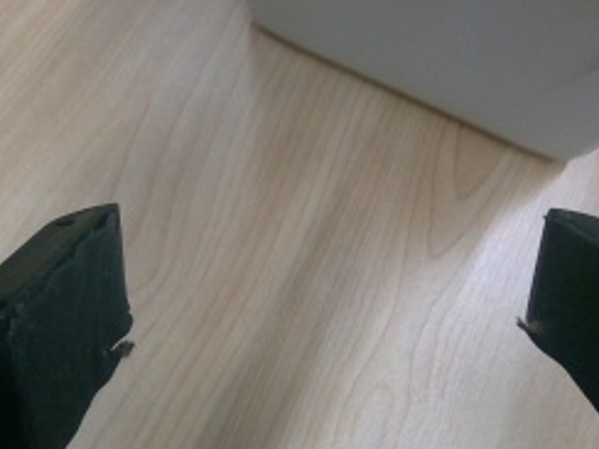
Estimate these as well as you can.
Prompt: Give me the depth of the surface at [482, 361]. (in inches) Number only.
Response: 7.9

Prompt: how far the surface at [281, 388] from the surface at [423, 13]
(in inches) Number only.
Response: 5.5

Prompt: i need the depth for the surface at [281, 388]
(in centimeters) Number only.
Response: 19.0

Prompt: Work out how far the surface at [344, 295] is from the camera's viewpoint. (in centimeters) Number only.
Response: 20.3

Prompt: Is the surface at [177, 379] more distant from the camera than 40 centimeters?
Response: Nope.

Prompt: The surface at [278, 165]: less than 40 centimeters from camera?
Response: Yep.

